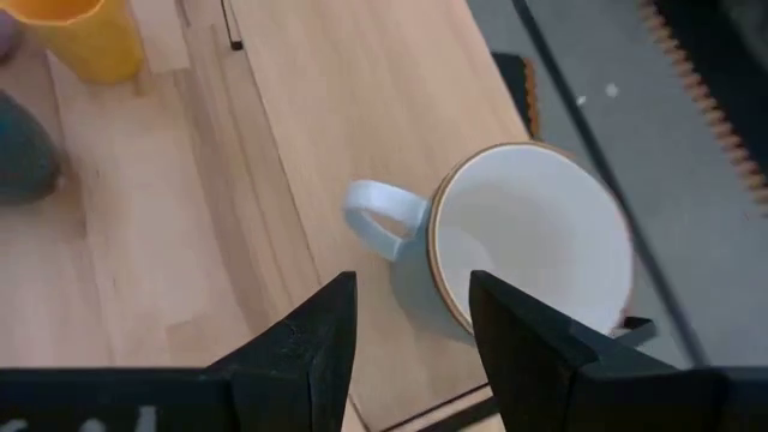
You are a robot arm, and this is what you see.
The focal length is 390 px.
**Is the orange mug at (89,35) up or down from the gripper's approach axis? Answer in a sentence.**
In the gripper frame, pointing straight at the orange mug at (89,35) requires the gripper to move up.

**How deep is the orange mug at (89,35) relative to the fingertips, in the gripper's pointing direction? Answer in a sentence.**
The gripper's remaining advance to be level with the orange mug at (89,35) is 28.1 centimeters.

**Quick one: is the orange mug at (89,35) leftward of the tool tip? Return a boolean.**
True

